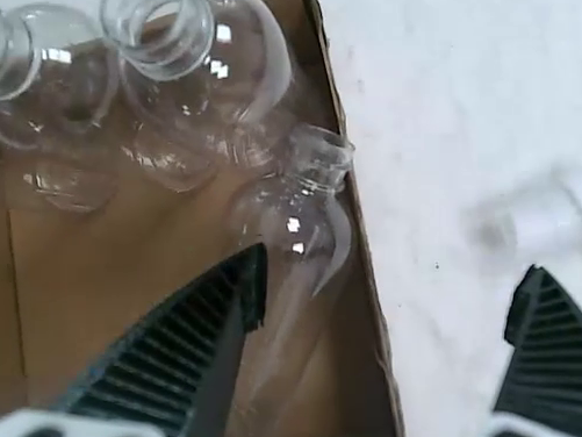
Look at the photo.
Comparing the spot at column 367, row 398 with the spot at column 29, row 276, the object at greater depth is the spot at column 29, row 276.
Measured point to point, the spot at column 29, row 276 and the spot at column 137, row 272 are 49 millimetres apart.
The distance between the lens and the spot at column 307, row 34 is 183 millimetres.
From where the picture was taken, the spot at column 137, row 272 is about 218 millimetres away.
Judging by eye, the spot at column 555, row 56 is 196 millimetres from the camera.
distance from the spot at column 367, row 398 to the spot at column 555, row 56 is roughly 146 millimetres
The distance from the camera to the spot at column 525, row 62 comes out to 198 millimetres.
